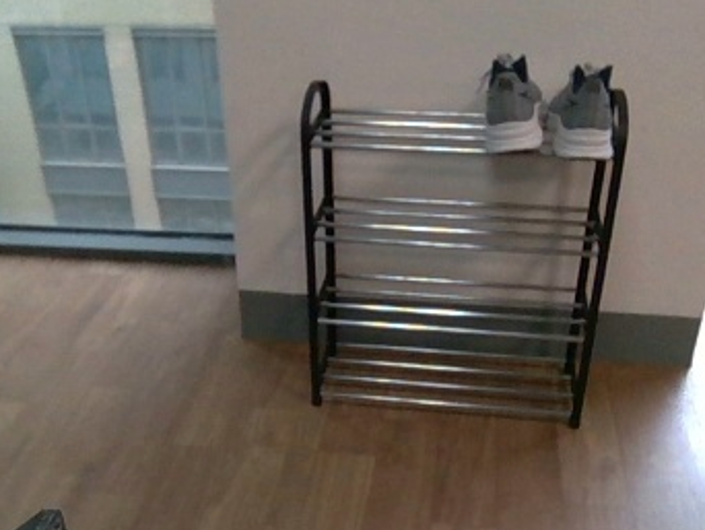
How long is the grey knit sneaker at [514, 100] from one end to the other? Use cm.
13 centimetres

Does the grey knit sneaker at [514, 100] surpass 3 centimetres in width? True or false?
True

Guess how far the grey knit sneaker at [514, 100] is from the lens. Use cm.
120 centimetres

